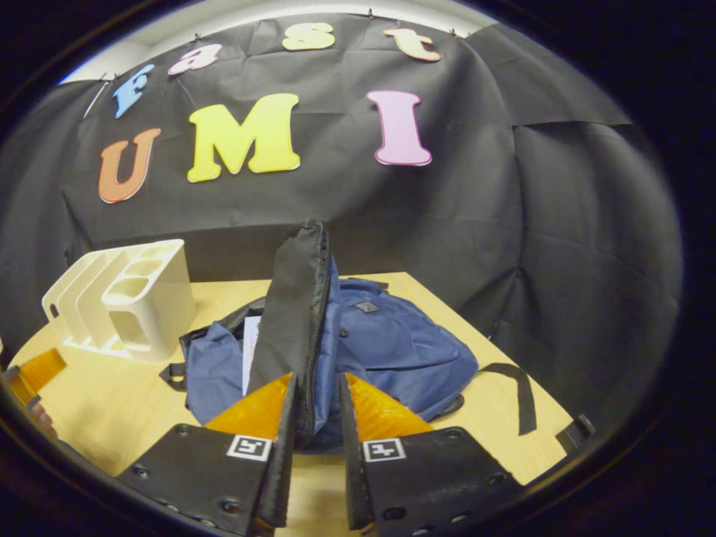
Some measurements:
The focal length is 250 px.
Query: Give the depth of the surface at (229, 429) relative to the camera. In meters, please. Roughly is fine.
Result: Somewhere near 0.06 m.
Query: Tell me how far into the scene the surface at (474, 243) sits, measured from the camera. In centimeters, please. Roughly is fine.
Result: Looks like 76 cm.
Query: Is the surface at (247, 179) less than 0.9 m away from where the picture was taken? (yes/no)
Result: Yes
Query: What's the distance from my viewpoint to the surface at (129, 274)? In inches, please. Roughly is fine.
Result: Around 13 in.
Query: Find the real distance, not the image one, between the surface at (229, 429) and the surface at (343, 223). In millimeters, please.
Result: ~669 mm
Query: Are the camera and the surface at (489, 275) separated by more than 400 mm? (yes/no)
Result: Yes
